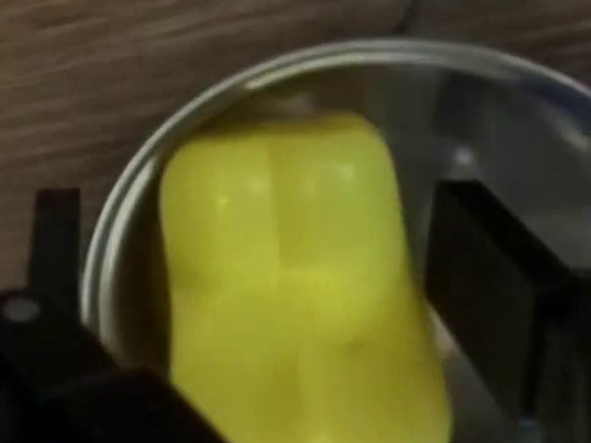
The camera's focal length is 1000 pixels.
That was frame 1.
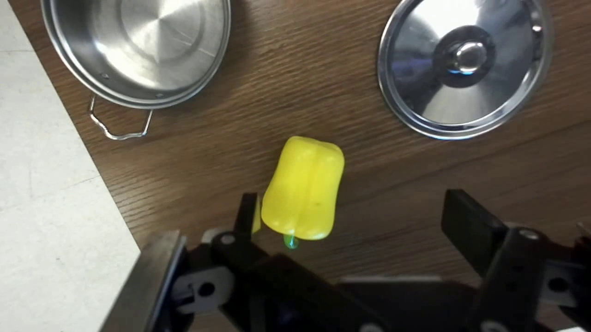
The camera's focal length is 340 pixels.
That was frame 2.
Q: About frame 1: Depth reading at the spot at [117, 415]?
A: 9.5 cm
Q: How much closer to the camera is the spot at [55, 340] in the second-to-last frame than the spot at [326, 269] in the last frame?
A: 14.2 cm
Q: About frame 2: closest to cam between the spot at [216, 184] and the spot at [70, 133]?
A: the spot at [216, 184]
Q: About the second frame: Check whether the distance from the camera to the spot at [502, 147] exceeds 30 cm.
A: no
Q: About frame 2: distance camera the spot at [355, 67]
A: 21.0 cm
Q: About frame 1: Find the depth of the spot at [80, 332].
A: 11.6 cm
